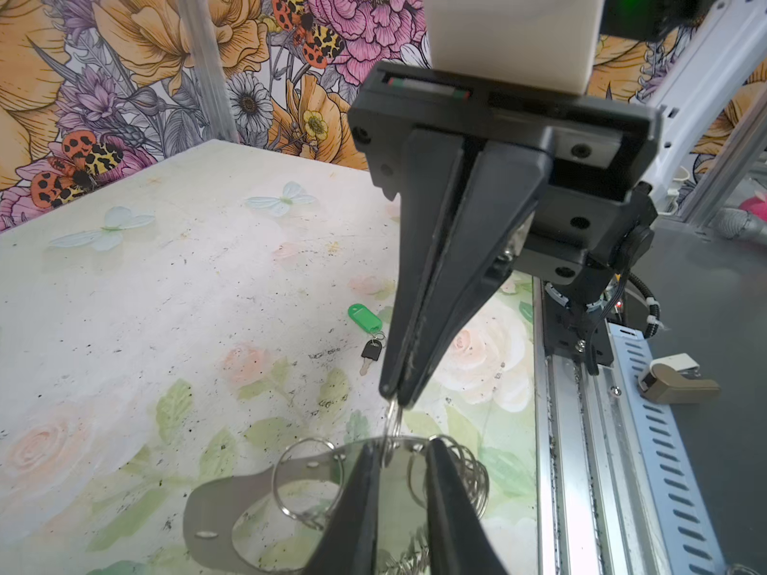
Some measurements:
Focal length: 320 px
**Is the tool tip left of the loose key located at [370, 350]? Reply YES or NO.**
NO

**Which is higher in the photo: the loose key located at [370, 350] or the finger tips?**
the loose key located at [370, 350]

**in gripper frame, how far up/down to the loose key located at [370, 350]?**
13.1 cm down

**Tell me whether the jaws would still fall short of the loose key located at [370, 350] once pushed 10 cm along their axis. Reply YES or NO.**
YES

